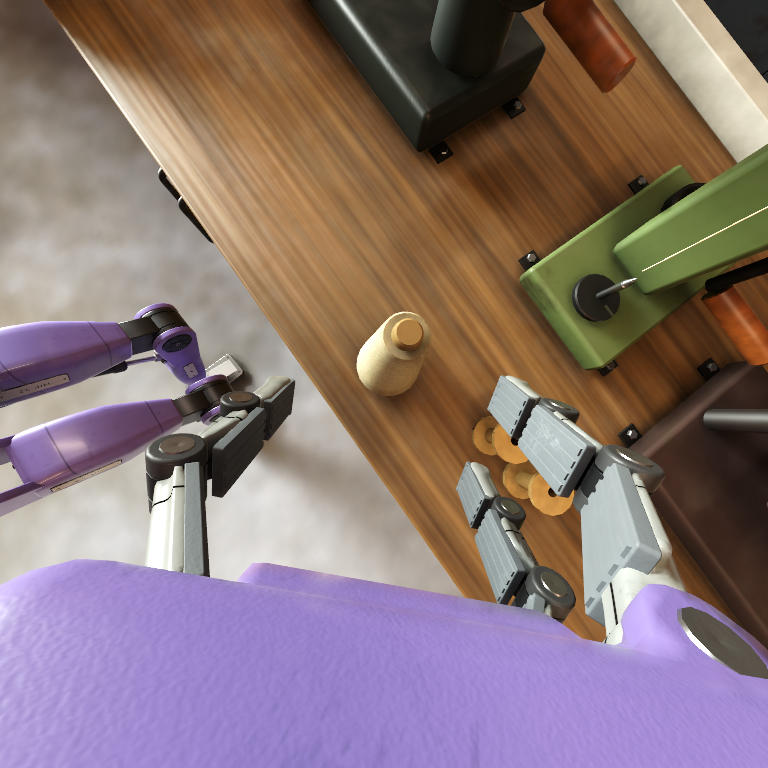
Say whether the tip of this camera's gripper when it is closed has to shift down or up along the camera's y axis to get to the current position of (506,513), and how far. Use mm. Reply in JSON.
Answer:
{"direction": "down", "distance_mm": 37}

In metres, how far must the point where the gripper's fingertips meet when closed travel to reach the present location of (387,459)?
0.182

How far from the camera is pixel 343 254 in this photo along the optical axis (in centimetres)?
33.2

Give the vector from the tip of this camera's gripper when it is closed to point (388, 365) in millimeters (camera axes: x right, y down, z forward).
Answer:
(2, -36, 68)

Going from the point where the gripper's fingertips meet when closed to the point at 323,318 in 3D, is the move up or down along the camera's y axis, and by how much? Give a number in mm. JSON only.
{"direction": "up", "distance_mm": 96}

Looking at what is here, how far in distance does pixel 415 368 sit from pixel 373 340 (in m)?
0.040

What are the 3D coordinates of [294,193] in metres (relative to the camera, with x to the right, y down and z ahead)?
(-0.105, -0.223, 0.334)

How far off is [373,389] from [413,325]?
13.1 cm

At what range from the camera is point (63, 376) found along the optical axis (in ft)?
1.745

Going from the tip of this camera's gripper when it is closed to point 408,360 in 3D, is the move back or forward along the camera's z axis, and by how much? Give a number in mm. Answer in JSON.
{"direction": "forward", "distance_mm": 50}

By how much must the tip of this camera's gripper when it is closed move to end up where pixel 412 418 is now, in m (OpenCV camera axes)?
(0.031, 0.017, 0.177)

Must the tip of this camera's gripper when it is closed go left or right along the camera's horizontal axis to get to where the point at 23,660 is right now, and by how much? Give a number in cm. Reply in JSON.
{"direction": "left", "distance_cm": 2.6}

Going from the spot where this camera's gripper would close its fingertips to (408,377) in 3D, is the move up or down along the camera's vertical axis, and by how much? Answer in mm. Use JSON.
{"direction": "up", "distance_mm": 27}

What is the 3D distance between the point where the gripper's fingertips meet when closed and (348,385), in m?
0.180

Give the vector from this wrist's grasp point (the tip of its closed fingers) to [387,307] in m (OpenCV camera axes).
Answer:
(0.003, -0.111, 0.186)

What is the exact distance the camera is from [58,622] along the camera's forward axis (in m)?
0.021

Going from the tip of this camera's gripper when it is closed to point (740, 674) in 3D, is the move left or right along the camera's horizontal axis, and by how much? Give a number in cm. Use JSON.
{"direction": "right", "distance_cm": 3.7}

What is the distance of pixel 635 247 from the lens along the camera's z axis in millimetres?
301

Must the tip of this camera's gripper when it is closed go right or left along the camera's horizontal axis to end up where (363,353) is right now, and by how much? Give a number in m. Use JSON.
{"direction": "left", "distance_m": 0.021}
